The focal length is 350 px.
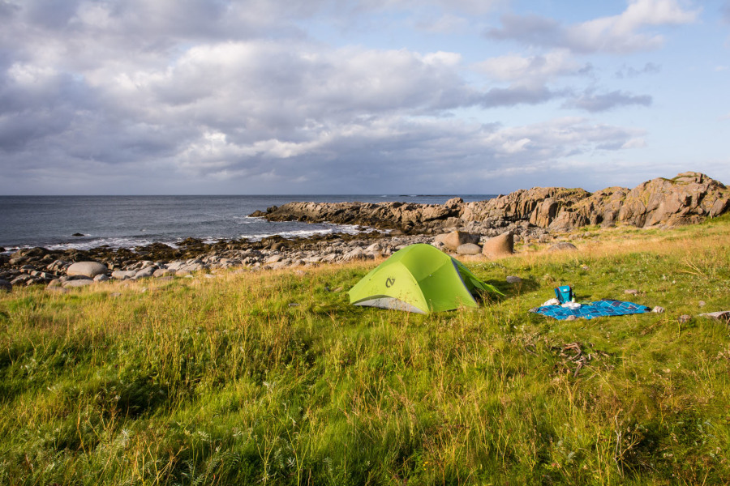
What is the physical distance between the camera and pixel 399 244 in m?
32.8

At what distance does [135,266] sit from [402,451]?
26769 millimetres

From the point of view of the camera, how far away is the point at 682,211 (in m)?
28.5

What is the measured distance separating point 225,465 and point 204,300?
22.6 ft

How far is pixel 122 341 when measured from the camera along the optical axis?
19.4 feet

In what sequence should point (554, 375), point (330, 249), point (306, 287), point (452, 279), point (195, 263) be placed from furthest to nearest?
point (330, 249) → point (195, 263) → point (306, 287) → point (452, 279) → point (554, 375)

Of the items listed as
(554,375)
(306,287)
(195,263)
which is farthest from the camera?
(195,263)

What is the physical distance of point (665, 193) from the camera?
30500 mm

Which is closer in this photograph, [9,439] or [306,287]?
[9,439]

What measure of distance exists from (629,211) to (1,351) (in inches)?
1649

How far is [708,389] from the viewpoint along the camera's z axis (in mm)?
3998

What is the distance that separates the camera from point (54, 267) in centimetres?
2339

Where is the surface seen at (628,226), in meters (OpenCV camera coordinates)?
(23.89, -1.51, 31.38)

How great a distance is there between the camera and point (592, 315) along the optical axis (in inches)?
278

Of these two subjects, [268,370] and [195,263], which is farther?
[195,263]

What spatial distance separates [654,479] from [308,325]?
217 inches

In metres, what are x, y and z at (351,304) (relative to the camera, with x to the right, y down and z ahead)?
(-0.35, 1.63, 9.07)

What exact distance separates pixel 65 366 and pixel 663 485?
24.6 feet

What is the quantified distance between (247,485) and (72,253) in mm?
34114

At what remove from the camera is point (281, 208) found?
75375 millimetres

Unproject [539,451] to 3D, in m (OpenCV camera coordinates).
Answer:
(1.72, 2.05, 3.39)

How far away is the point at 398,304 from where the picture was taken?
8445 mm

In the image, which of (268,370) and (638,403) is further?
(268,370)
